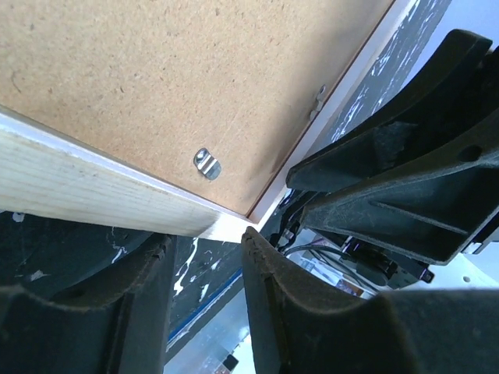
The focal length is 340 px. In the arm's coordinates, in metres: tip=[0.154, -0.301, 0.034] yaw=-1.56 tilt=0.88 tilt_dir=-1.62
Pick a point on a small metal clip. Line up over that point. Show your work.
Small metal clip: at (206, 163)
Spot straight below the gripper: (201, 225)
Gap right in the picture ≈ 0.012 m
Gap up in the picture ≈ 0.026 m
Picture right, in the arm's axes = (cos(yaw), sin(yaw)) = (cos(-1.56), sin(-1.56)) = (0.011, -1.000)
Picture up, in the arm's axes = (-sin(yaw), cos(yaw)) = (1.000, 0.011)
Move = gap right × picture right + gap up × picture up = 0.012 × (0.011, -1.000) + 0.026 × (1.000, 0.011) = (0.026, -0.012) m
Goal = tip + move = (0.154, -0.301) + (0.026, -0.012) = (0.180, -0.313) m
Distance to move = √(0.026² + (-0.012)²) = 0.029 m
Lined up before the move (within 0.02 m)? 0.029 ≥ 0.02, so no
